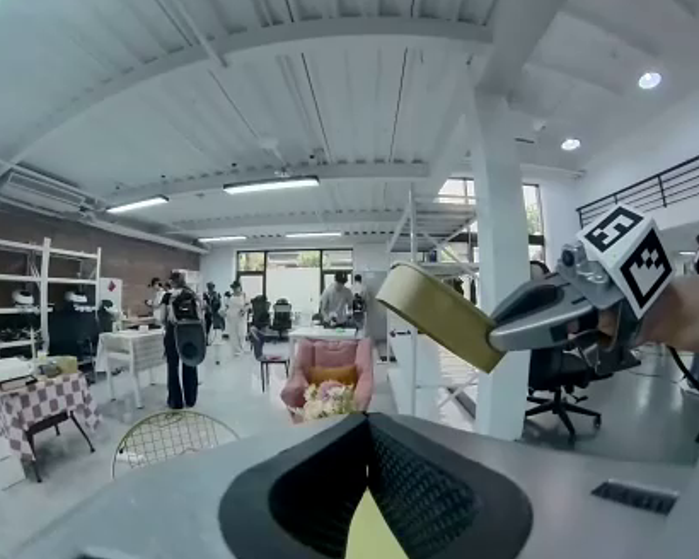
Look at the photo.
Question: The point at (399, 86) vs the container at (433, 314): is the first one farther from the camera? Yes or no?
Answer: yes

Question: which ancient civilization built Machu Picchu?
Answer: Machu Picchu was built by the Inca in the 15th century.

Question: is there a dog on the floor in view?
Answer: No, there's no dog visible on the floor.

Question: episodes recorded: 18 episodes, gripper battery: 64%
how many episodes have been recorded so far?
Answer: 18 episodes

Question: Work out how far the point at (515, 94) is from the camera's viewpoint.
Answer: 3.60 meters

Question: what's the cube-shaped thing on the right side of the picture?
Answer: A white cube with black marker patterns

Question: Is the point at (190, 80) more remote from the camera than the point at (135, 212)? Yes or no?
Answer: no

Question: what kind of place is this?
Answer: It's a large, bright indoor workspace with a high white ceiling and several people at tables.

